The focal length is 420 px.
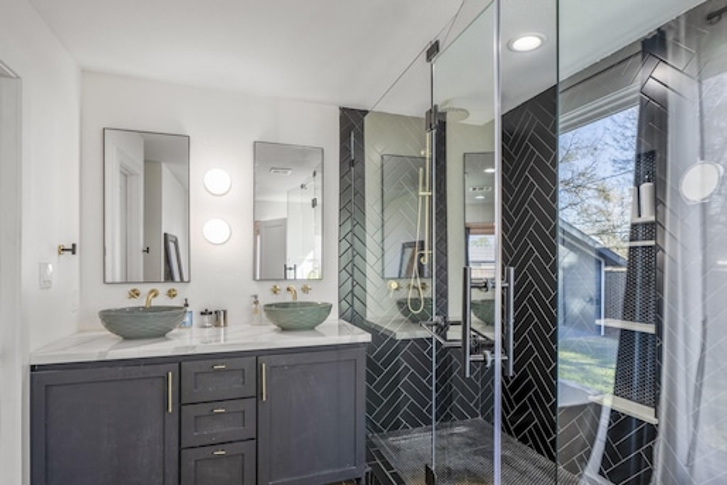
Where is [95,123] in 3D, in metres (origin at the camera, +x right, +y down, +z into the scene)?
(-1.56, -0.69, 2.65)

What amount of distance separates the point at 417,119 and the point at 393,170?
0.44 m

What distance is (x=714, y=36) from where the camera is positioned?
1683 mm

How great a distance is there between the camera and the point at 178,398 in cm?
210

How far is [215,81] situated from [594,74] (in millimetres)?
2173

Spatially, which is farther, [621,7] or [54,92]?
[54,92]

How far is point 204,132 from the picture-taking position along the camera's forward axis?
2826 mm

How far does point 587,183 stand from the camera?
2.09 m

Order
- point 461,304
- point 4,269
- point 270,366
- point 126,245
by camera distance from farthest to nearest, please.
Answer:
point 126,245, point 270,366, point 4,269, point 461,304

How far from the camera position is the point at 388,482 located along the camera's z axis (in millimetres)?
2200

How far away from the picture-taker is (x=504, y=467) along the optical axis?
2026 mm

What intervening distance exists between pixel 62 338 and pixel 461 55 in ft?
8.03

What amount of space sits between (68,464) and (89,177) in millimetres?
1556

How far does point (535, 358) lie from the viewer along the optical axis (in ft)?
7.86

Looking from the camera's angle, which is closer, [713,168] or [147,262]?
[713,168]

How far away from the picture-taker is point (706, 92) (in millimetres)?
1701

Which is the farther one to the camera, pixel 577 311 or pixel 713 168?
pixel 577 311

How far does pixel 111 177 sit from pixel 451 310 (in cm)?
217

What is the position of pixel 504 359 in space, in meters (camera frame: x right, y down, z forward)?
(0.50, 0.42, 1.44)

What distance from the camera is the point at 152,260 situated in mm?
2685

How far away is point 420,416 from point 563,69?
7.16 feet

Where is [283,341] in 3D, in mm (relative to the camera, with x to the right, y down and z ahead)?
(-421, 537, 2272)

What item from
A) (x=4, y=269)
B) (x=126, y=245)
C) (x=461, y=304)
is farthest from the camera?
(x=126, y=245)
